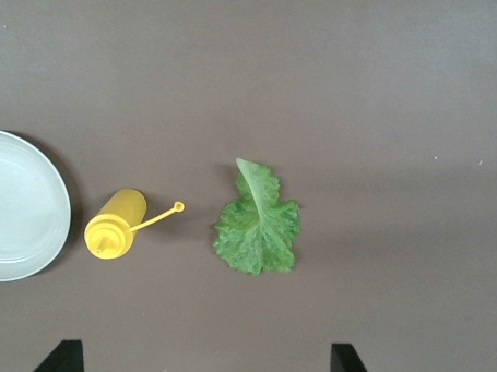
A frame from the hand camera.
<question>If a person looks straight into the lens, is the yellow squeeze bottle near (x=110, y=230) on their right side relative to the lettuce leaf near (x=259, y=225)?</question>
<answer>yes</answer>
<question>If the lettuce leaf near (x=259, y=225) tows the yellow squeeze bottle near (x=110, y=230) behind it, which way is the pair heading in the image, left or right?</question>
<answer>right</answer>
